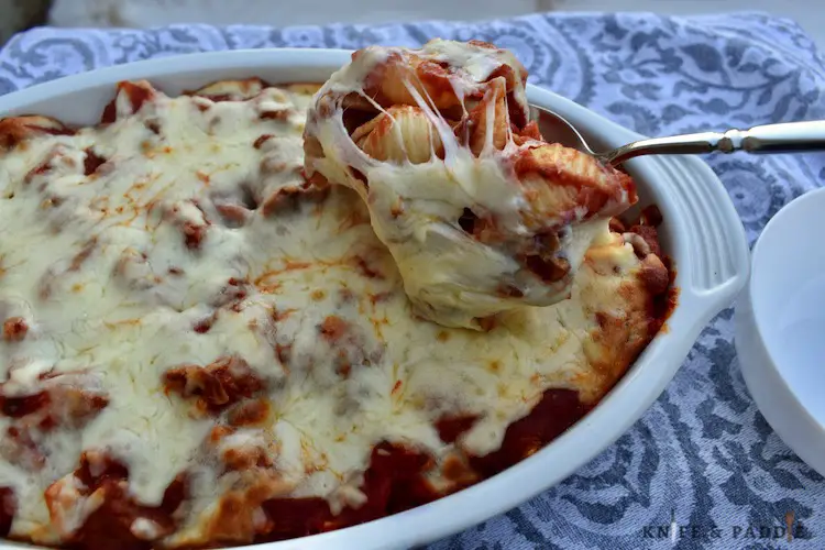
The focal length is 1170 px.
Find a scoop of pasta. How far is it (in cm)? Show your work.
Location: (460, 178)
Edge pixels: (341, 69), (572, 277)
Size in pixels = sqrt((572 - 341)**2 + (277 - 69)**2) = 311 px
Physical size ~ 10.9 cm
Distance = focal length * physical size / size in pixels = 1170 * 10.9 / 311 = 41.0 cm
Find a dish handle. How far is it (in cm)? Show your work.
Location: (706, 233)
Edge pixels: (686, 156), (724, 306)
Size in pixels = sqrt((724 - 686)**2 + (306 - 156)**2) = 155 px
Physical size ~ 6.3 cm
Distance = focal length * physical size / size in pixels = 1170 * 6.3 / 155 = 47.6 cm
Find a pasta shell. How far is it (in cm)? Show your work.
Location: (399, 136)
Edge pixels: (352, 134), (440, 139)
Size in pixels = sqrt((440 - 352)**2 + (139 - 134)**2) = 88 px
Physical size ~ 3.1 cm
Distance = focal length * physical size / size in pixels = 1170 * 3.1 / 88 = 41.2 cm
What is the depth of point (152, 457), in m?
0.400
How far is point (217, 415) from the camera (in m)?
0.409
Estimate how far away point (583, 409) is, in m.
0.428
